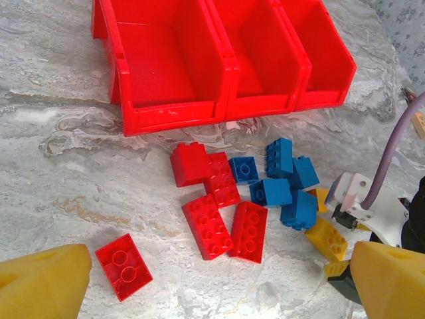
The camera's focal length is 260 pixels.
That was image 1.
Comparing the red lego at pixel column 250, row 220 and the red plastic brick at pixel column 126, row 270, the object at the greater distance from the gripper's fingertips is the red lego.
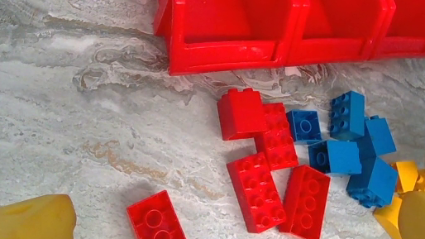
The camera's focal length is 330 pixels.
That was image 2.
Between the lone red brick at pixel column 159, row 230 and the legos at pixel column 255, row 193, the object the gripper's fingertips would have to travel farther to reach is the legos.
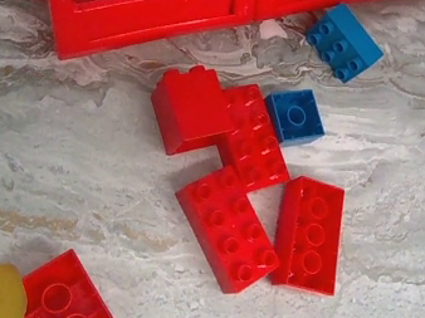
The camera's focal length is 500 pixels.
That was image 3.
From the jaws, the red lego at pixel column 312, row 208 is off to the right as seen in the photo.
